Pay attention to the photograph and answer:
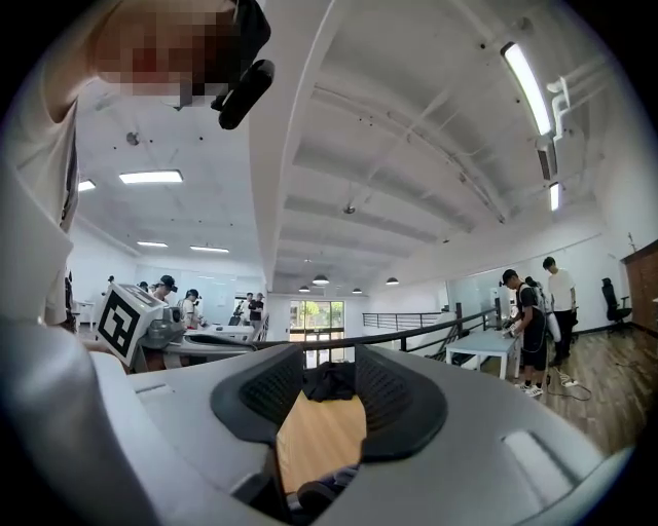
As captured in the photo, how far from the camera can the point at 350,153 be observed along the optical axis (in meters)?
2.22

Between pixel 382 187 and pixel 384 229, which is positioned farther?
pixel 384 229

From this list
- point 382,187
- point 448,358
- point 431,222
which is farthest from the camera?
point 431,222

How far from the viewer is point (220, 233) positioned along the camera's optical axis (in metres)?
4.79

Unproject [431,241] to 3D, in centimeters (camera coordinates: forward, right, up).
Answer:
(522.6, 382.8, 90.4)

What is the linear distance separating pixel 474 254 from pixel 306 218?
18.437 feet

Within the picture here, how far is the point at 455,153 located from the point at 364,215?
9.006ft

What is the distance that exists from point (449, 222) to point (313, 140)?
161.42 inches

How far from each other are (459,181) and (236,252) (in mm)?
6945

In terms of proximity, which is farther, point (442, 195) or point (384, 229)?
point (384, 229)

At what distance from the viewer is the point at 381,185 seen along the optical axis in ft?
9.33

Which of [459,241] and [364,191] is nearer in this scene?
[364,191]

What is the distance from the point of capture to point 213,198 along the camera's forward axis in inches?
122.86

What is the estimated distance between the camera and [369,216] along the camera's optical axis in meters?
4.30

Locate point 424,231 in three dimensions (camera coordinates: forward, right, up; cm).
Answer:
(497.6, 335.7, 121.9)

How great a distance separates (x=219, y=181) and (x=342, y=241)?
407.5 centimetres

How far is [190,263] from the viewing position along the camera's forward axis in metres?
4.84

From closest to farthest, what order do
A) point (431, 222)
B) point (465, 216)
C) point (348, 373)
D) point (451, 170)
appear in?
point (348, 373)
point (451, 170)
point (465, 216)
point (431, 222)

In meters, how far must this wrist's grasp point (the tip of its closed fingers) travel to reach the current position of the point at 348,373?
1.00

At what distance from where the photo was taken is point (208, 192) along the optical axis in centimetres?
289.4

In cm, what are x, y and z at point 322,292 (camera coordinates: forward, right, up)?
(741.0, -35.2, -127.4)

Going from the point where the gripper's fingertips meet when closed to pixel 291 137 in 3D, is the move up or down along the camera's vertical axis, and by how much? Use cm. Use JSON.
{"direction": "up", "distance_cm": 189.9}

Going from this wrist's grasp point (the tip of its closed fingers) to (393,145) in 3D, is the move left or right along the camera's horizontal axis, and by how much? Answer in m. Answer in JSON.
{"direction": "right", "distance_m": 1.001}

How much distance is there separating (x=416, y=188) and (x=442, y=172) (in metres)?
0.65

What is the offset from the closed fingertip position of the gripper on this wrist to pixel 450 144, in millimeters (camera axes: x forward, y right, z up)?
(1469, 1778, 1833)

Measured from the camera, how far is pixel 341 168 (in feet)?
8.33

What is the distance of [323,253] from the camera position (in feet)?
20.35
